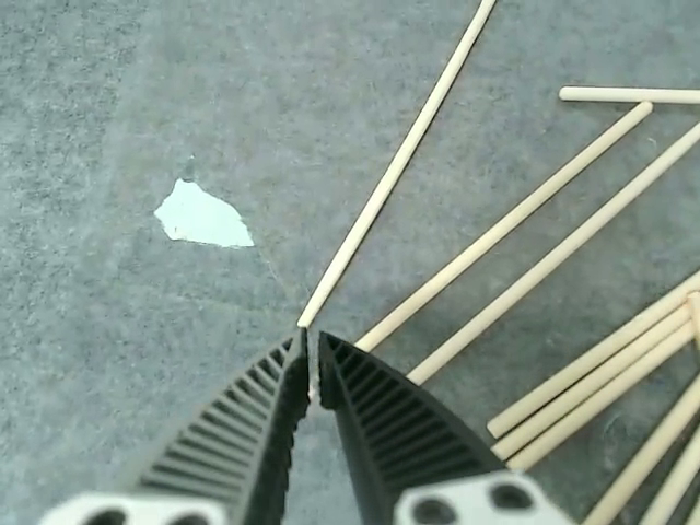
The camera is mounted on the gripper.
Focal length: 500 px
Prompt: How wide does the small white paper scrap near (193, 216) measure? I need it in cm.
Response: 1.8

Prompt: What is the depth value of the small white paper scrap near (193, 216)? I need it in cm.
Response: 18.8

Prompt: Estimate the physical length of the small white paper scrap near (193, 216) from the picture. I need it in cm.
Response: 3.5

